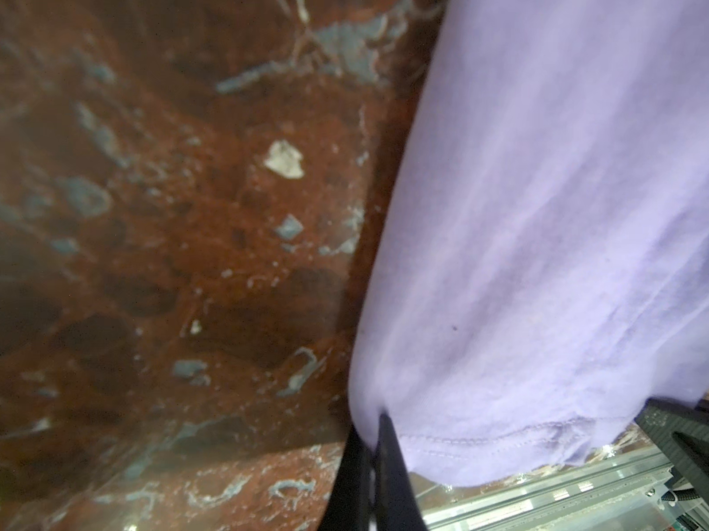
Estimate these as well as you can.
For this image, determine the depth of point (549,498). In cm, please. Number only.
19.9
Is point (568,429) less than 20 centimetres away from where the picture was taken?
Yep.
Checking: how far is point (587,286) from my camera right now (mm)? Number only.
77
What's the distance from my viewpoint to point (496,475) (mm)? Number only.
127
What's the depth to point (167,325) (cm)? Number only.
6.1
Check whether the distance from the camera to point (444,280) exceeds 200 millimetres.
Nope.
